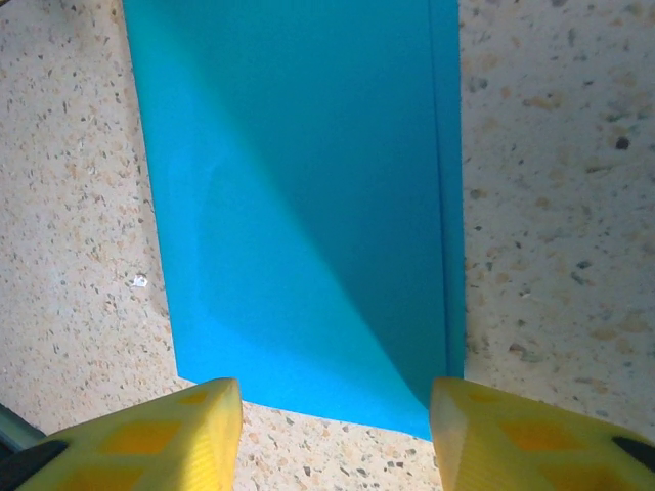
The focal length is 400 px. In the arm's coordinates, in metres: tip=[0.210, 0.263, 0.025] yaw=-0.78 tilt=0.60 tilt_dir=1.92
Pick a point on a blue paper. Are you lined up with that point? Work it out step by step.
Blue paper: pixel (301, 120)
Going straight down, the gripper lands at: (366, 368)
Offset right in the picture ≈ -0.018 m
Offset up in the picture ≈ 0.064 m
Picture right, in the arm's axes = (cos(yaw), sin(yaw)) = (cos(-0.78), sin(-0.78)) = (0.711, -0.703)
Picture up, in the arm's axes = (-sin(yaw), cos(yaw)) = (0.703, 0.711)
Move = offset right × picture right + offset up × picture up = -0.018 × (0.711, -0.703) + 0.064 × (0.703, 0.711) = (0.032, 0.058) m
Target = tip + move = (0.210, 0.263) + (0.032, 0.058) = (0.242, 0.321) m
Length of the move = √(0.032² + 0.058²) = 0.066 m
Lined up (within 0.02 m)? 0.066 ≥ 0.02, so no
